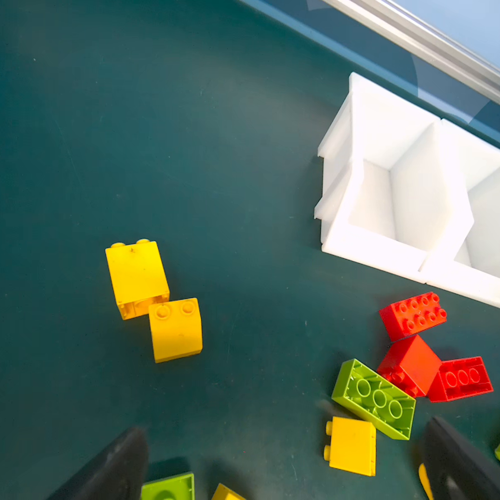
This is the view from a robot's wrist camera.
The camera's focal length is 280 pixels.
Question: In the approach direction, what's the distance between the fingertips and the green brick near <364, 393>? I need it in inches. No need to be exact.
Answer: About 4 inches

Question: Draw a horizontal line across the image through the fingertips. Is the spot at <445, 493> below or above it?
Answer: Below

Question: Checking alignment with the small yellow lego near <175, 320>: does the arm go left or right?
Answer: Left

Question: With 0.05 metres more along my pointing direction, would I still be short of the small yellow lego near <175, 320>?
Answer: Yes

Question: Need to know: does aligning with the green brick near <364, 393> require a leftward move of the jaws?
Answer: No

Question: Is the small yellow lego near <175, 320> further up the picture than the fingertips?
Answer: Yes

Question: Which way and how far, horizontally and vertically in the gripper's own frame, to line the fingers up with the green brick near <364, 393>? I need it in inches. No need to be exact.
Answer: Right by 3 inches, then down by 4 inches

